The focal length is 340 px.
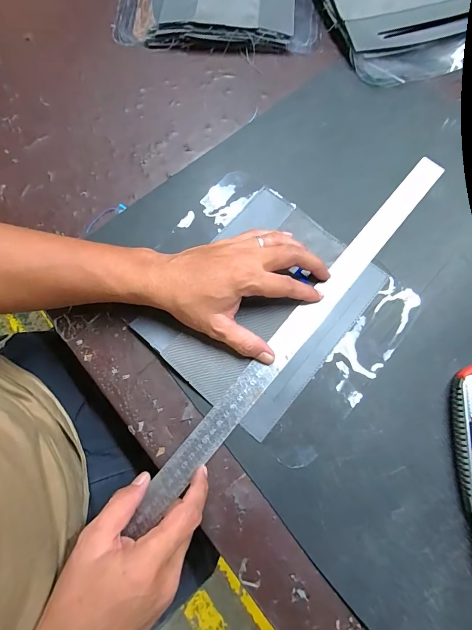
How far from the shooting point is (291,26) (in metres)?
0.440

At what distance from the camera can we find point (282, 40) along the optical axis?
442mm

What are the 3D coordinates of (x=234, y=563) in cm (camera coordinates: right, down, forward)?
(-0.2, 21.8, 29.7)

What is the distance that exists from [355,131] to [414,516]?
414mm

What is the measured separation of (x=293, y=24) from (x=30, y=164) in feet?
1.246

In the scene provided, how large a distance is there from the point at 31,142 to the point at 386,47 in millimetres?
460

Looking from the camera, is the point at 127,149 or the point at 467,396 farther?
the point at 127,149

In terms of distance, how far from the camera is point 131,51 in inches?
17.95

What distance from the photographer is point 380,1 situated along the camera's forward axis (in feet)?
1.432

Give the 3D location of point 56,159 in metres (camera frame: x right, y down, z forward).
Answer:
(-0.217, -0.188, 0.410)

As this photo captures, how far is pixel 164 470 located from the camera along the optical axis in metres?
0.314

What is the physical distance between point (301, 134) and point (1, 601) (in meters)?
0.503

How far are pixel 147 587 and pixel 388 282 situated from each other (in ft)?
1.114

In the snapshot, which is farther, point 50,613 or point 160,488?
point 160,488

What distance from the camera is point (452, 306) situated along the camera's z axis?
355 millimetres

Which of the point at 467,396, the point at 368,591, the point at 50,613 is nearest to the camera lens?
the point at 50,613

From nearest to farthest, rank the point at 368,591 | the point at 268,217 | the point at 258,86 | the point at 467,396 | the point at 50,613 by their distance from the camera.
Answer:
1. the point at 50,613
2. the point at 368,591
3. the point at 467,396
4. the point at 268,217
5. the point at 258,86

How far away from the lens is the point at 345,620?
11.16 inches

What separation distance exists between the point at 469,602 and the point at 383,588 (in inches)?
2.75

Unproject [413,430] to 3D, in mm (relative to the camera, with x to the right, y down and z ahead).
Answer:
(168, 110, 320)

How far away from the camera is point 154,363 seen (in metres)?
0.345

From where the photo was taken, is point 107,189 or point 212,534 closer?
point 212,534

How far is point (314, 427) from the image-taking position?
0.321 meters
